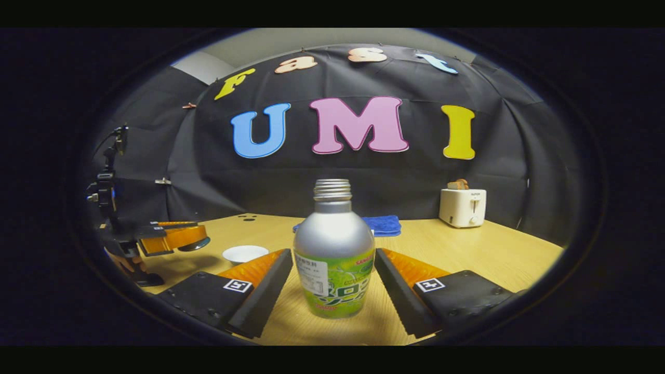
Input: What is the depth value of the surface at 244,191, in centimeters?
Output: Approx. 65.1 cm
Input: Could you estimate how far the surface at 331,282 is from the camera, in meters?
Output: Approx. 0.108 m
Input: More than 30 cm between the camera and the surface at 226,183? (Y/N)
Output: Y
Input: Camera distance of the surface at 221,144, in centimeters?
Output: Approx. 62.4 cm
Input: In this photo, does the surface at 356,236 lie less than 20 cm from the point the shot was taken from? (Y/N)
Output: Y
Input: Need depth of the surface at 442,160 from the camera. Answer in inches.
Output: Approx. 19.9 in
